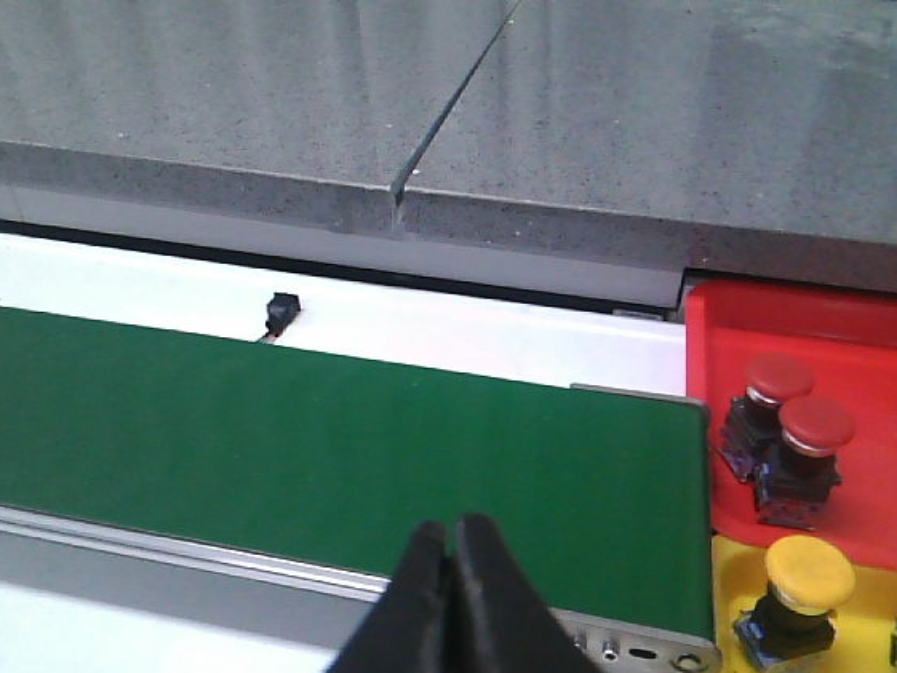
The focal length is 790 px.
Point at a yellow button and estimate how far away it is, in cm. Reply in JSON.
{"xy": [809, 571], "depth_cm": 35.1}
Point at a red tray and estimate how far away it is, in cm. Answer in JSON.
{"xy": [885, 355], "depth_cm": 58.4}
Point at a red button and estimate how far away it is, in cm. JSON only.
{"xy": [777, 376], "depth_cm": 45.0}
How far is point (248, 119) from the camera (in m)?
0.690
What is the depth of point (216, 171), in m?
0.624
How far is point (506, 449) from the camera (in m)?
0.422
